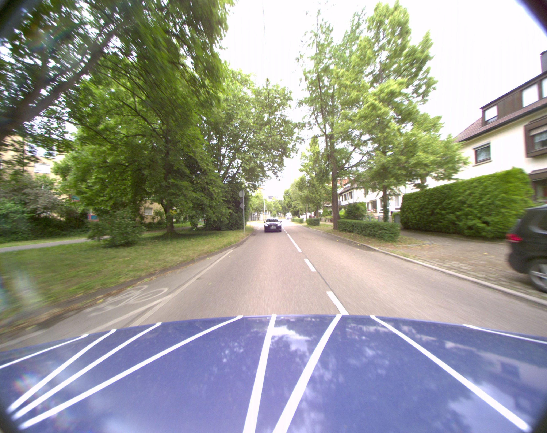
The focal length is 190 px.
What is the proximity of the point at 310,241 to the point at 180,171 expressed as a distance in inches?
372

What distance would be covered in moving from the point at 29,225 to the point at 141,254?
15702 mm

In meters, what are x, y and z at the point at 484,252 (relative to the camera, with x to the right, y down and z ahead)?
(7.88, 1.26, 7.21)

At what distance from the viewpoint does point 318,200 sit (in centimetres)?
2545

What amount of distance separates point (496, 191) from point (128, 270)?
14170 millimetres

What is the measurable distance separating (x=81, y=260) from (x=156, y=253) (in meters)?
2.30

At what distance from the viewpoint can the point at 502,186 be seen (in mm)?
7936

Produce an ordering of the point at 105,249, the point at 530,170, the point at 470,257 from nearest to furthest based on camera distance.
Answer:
the point at 470,257, the point at 105,249, the point at 530,170

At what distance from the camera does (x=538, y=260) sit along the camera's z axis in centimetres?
342

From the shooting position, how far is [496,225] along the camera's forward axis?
7.96 meters

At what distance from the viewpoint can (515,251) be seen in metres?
3.87

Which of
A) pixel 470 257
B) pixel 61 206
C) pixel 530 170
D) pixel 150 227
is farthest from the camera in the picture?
pixel 150 227

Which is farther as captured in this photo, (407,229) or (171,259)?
(407,229)

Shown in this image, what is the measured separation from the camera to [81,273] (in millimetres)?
5614

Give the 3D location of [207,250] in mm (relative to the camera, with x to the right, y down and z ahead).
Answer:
(-3078, 1445, 8800)

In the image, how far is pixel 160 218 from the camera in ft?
121

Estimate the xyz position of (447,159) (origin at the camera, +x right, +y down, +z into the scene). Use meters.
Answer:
(6.98, -2.38, 7.76)

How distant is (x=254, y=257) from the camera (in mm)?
8099

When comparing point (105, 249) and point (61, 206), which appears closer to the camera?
point (105, 249)

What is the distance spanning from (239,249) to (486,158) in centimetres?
1819

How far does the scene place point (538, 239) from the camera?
3.54m

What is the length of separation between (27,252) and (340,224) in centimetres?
1756

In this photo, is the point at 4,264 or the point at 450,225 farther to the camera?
the point at 450,225
